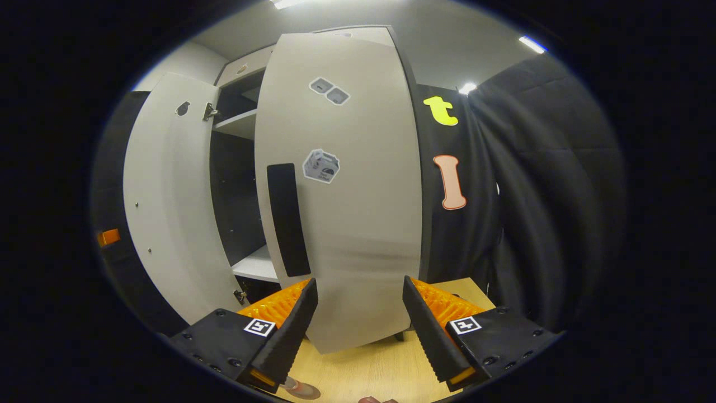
Measured from the camera, the spot at (x=430, y=137) is 820 mm away.
The distance separating the spot at (x=386, y=126) and the tall pale-grey cabinet at (x=246, y=126) is roughly 378 mm.
The nearer to the camera, of the spot at (x=401, y=164) and the tall pale-grey cabinet at (x=246, y=126), is the spot at (x=401, y=164).
Along the camera's viewing axis, the spot at (x=407, y=134) is 271 mm out.
Judging by eye, the spot at (x=461, y=293) is 622 mm from the camera.
The z-distance from the camera to the spot at (x=386, y=126) is 263 mm.
